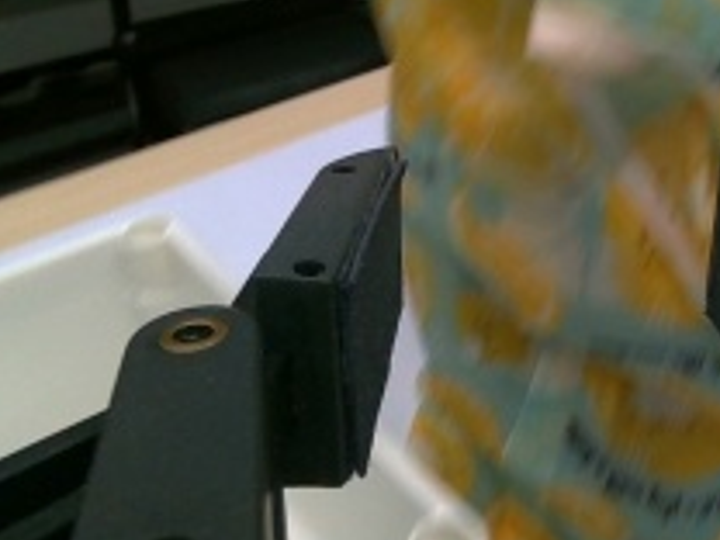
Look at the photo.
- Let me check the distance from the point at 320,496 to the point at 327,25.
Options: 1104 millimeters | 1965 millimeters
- 1104 millimeters
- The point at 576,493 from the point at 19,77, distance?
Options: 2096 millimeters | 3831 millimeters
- 2096 millimeters
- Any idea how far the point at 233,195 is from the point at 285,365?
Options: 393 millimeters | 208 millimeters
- 393 millimeters
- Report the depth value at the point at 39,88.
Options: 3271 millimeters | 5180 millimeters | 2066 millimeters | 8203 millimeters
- 2066 millimeters
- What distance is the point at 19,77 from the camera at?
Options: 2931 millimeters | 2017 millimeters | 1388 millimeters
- 2017 millimeters
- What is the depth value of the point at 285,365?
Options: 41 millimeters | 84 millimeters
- 84 millimeters
